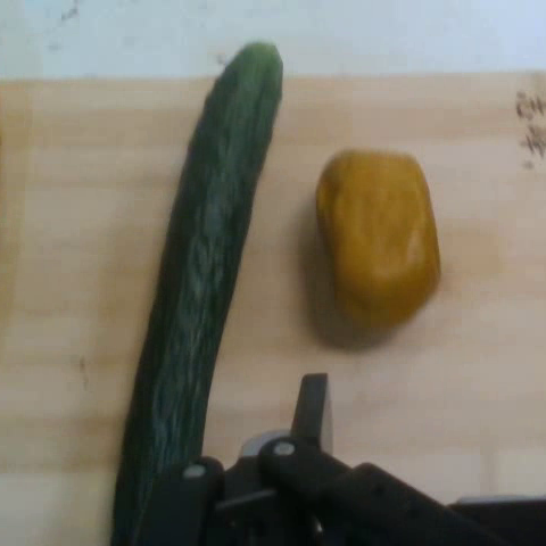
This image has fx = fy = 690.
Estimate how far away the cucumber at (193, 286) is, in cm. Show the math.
True span ≈ 3.6 cm
Edges: (158, 278), (232, 295)
Span in the image = √((232 − 158)² + (295 − 278)²) = 76 px
Depth = focal length × true span / span in the image = 690 × 3.6 / 76 = 32.7 cm
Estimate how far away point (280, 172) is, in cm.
39.2
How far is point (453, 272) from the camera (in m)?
0.369
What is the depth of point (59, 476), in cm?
32.3
